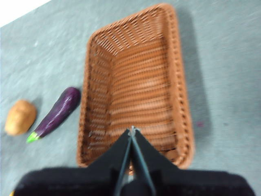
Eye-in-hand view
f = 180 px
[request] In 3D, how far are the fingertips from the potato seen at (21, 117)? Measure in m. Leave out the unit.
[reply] 0.423
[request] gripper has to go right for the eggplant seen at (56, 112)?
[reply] No.
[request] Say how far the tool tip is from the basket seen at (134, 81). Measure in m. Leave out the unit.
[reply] 0.233
